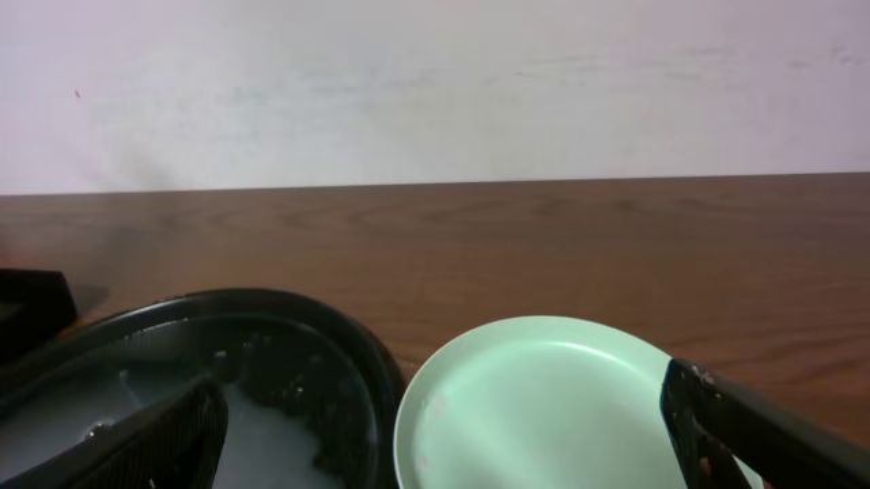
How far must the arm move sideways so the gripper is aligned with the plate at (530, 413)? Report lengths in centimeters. 6.2 cm right
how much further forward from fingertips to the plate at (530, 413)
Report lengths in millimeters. about 137 mm
